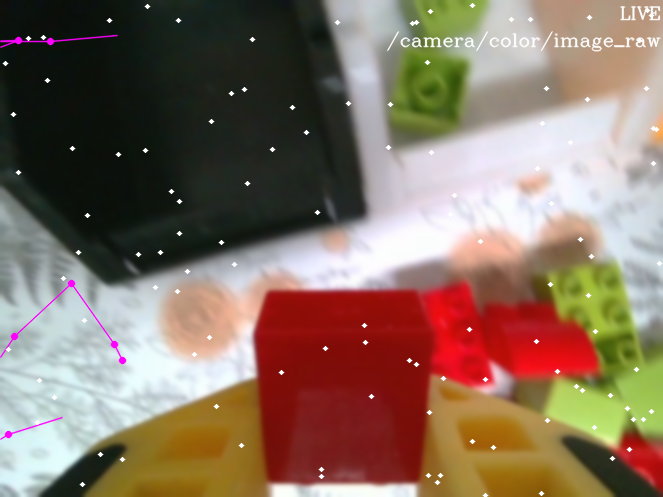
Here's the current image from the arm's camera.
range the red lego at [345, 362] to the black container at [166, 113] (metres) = 0.19
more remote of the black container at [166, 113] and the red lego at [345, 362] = black container
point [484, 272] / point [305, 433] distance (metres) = 0.15
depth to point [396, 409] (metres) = 0.07
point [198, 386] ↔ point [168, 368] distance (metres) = 0.02
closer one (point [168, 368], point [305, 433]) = point [305, 433]
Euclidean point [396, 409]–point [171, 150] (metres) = 0.18
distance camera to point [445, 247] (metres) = 0.20
